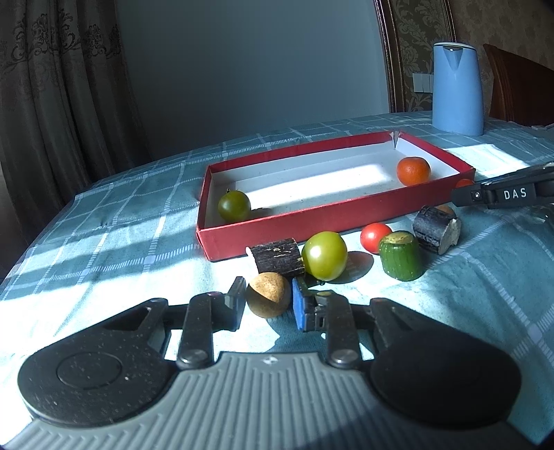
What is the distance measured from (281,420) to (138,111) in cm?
144.5

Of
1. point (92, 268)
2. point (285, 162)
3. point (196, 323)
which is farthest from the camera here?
point (285, 162)

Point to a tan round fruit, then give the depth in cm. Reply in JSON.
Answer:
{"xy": [268, 294], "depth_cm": 14.0}

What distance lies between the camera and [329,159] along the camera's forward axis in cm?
39.0

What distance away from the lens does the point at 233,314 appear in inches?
4.17

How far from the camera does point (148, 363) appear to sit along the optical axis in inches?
2.10

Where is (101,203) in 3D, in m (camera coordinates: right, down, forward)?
(-0.332, -0.032, 0.431)

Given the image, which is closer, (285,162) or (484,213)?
(484,213)

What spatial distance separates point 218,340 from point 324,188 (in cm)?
22.4

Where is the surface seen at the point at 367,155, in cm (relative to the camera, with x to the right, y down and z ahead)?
(16.0, -10.4, 39.2)

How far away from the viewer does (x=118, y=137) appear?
3.381ft

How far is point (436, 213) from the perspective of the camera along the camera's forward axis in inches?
7.11

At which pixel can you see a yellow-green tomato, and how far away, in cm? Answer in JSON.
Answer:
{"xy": [324, 255], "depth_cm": 17.3}

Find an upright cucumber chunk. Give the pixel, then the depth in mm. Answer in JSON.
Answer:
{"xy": [400, 255], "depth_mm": 160}

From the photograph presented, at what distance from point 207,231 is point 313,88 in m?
1.074

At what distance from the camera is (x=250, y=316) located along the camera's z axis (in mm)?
166

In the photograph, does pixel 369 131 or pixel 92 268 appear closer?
pixel 92 268

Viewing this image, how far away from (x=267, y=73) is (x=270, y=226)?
3.490 ft

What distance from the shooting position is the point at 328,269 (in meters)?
0.172

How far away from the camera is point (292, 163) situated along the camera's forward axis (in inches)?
15.14

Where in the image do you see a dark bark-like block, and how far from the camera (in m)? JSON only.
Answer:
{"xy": [277, 257], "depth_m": 0.171}

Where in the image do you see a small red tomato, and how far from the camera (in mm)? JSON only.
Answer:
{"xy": [375, 236], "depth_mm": 195}
